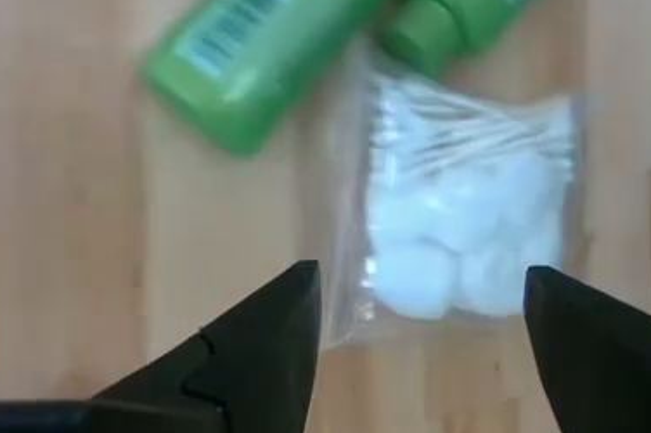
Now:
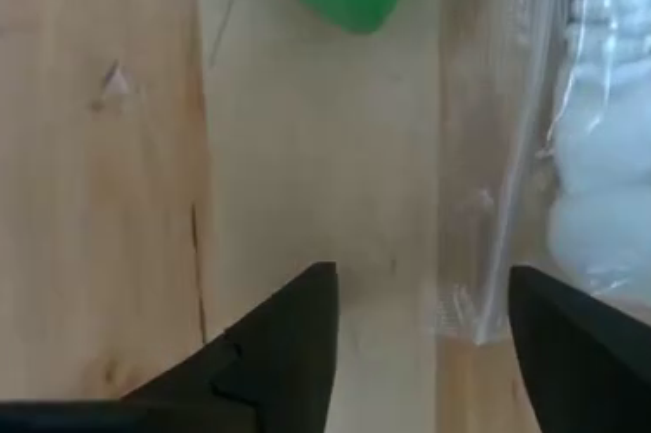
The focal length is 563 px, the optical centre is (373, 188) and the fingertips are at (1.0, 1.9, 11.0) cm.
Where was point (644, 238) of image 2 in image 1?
[422, 276]
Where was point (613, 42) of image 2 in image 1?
[394, 159]
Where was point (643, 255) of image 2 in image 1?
[422, 287]
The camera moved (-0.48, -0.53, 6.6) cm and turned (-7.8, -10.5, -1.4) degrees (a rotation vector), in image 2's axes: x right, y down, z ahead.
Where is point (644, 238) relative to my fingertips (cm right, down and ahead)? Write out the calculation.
In image 1: (422, 276)
Lens distortion: small
Without the rotation = (422, 276) rotated by (7.8, 10.5, 1.4) degrees = (526, 203)
Parallax in x = 526 − 644 = -118 px
Pixels from centre = 526 − 373 = 153 px
Depth = (focal length × move right − pixels from centre × move ahead) ÷ parallax = (563 × (-0.48) − 153 × 6.6) ÷ (-118) = (-270.24 − 1009.8) ÷ (-118) = -1280.04 ÷ (-118) = 10.8 cm
Right of the camera = (x − centre x) × depth ÷ focal length = (644 − 373) × 10.8 ÷ 563 = 5.2 cm
Down from the camera = (y − centre y) × depth ÷ focal length = (238 − 188) × 10.8 ÷ 563 = 1.0 cm
Offset = (right, down, depth) − fingertips = (5.2, 1.0, 10.8) − (1.0, 1.9, 11.0) = (4.2, -0.9, -0.2) cm
Between the fingers? maybe
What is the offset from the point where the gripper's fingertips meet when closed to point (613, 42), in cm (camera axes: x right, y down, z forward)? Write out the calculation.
In image 1: (394, 159)
Lens distortion: small
Without the rotation = (394, 159) rotated by (7.8, 10.5, 1.4) degrees = (502, 81)
Parallax in x = 502 − 613 = -111 px
Pixels from centre = 502 − 373 = 129 px
Depth = (focal length × move right − pixels from centre × move ahead) ÷ parallax = (563 × (-0.48) − 129 × 6.6) ÷ (-111) = (-270.24 − 851.4) ÷ (-111) = -1121.64 ÷ (-111) = 10.1 cm
Right of the camera = (x − centre x) × depth ÷ focal length = (613 − 373) × 10.1 ÷ 563 = 4.3 cm
Down from the camera = (y − centre y) × depth ÷ focal length = (42 − 188) × 10.1 ÷ 563 = -2.6 cm
Offset = (right, down, depth) − fingertips = (4.3, -2.6, 10.1) − (1.0, 1.9, 11.0) = (3.3, -4.5, -0.9) cm
Between the fingers? no
